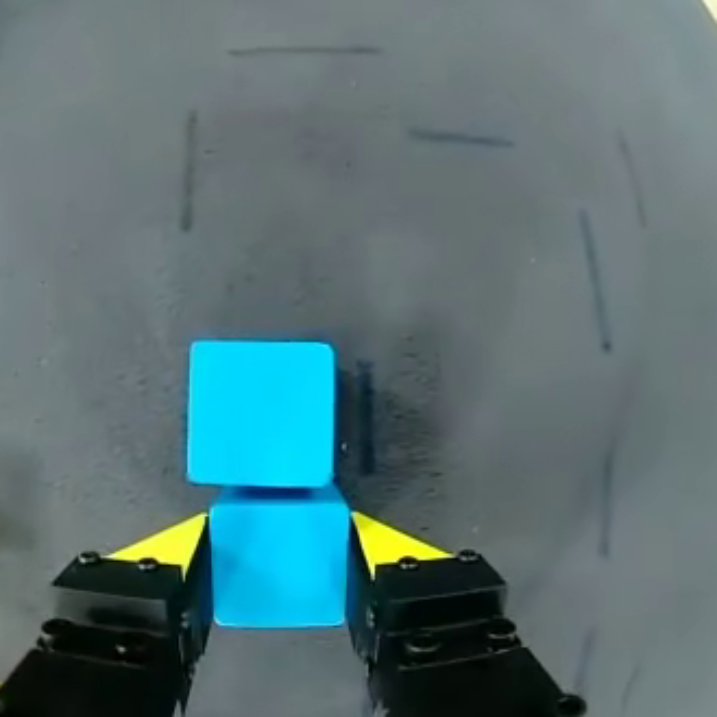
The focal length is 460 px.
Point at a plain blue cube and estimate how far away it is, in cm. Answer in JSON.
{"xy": [260, 395], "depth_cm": 9.1}
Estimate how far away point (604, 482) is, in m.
0.119
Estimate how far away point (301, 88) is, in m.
0.131
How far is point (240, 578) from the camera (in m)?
0.085
